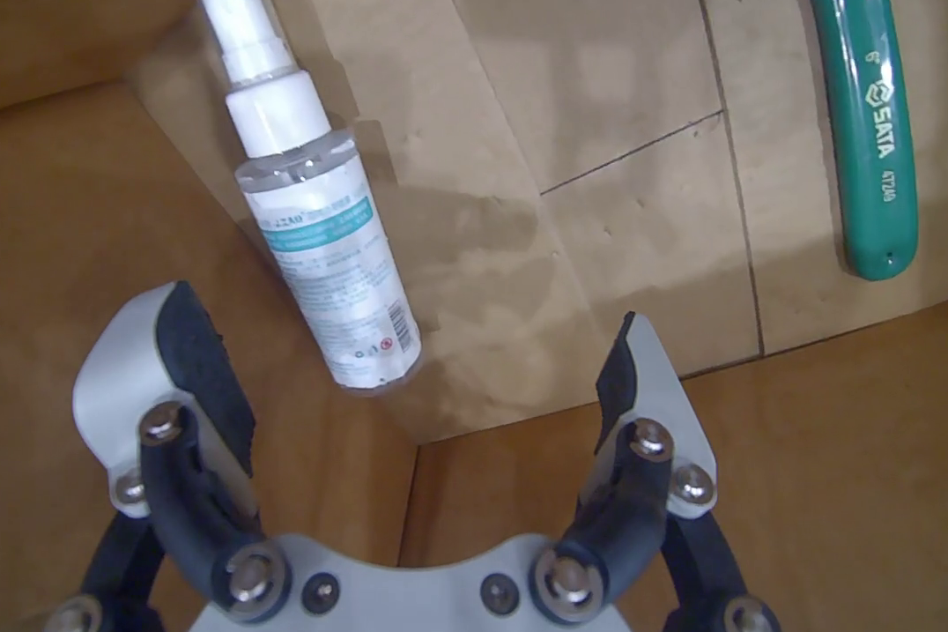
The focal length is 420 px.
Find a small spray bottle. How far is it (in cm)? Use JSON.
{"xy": [303, 183], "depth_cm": 12.5}
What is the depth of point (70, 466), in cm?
9.7
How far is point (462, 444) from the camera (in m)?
0.227
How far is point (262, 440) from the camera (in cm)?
15.2
